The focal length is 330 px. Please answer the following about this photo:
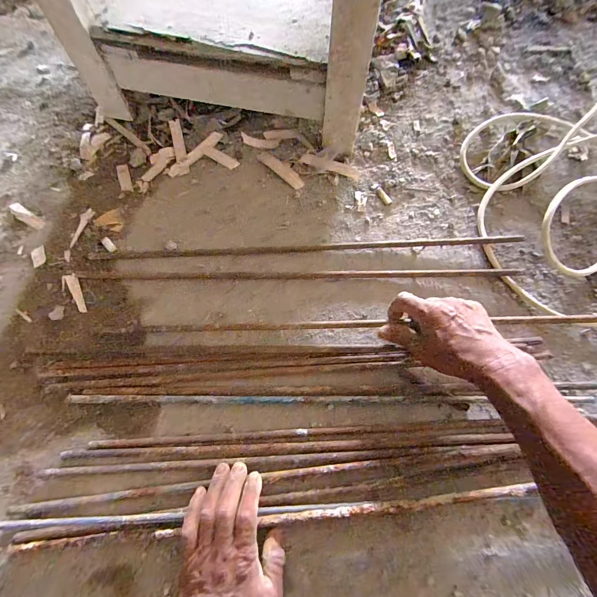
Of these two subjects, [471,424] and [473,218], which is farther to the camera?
[473,218]

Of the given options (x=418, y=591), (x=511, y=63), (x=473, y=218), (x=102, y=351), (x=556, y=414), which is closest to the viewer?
(x=556, y=414)

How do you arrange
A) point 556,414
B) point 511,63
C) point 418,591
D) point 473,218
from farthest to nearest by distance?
point 511,63 > point 473,218 > point 418,591 > point 556,414

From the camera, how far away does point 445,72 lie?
2.089ft

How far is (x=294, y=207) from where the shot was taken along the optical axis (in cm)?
52.7

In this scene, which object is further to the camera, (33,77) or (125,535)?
(33,77)

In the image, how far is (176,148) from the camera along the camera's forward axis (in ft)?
1.869

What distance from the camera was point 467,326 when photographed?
34.8cm

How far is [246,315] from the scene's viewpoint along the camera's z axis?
0.458 meters

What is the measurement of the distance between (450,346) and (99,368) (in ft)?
1.439

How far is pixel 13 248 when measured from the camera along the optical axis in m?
0.512

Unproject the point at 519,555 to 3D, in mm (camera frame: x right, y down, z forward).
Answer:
(246, 286, 365)

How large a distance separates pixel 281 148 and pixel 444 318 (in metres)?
0.400

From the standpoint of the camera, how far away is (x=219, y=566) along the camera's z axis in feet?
1.080

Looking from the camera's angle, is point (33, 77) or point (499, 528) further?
point (33, 77)

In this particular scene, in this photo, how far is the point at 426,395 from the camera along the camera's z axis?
41.7 cm

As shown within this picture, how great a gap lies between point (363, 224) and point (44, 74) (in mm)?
698

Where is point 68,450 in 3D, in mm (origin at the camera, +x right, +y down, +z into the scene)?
(-283, 186, 403)

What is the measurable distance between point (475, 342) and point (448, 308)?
4.5cm

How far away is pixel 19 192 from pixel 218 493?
0.578m

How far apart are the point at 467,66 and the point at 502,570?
80.7 centimetres

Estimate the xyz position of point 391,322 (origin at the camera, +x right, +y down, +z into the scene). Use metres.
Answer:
(0.116, 0.030, 0.406)

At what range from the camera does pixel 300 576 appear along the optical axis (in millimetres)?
355
